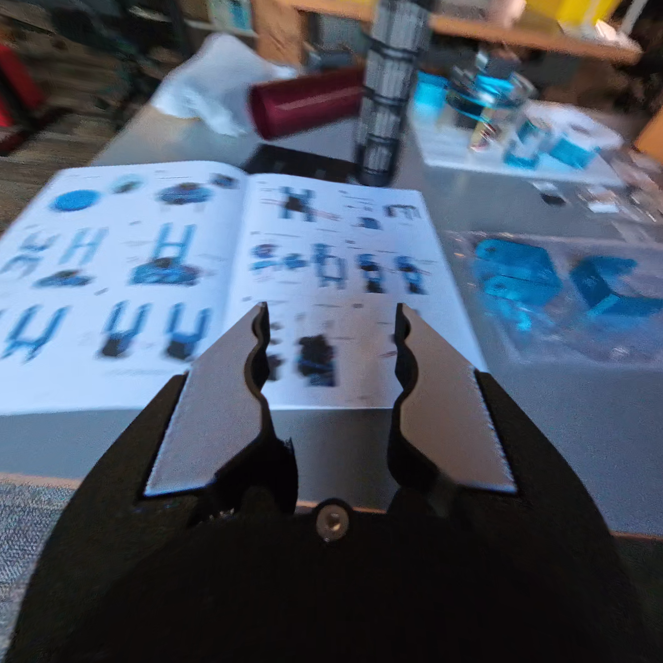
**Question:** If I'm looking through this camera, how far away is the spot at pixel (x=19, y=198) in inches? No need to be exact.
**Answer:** ~56 in

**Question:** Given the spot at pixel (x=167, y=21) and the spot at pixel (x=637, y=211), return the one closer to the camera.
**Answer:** The spot at pixel (x=637, y=211)

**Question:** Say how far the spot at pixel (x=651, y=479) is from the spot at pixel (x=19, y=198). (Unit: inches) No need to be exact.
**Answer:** ~87 in

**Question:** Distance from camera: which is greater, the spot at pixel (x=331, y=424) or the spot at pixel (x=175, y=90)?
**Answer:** The spot at pixel (x=175, y=90)

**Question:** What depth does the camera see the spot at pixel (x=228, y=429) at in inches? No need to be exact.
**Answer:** ~3 in

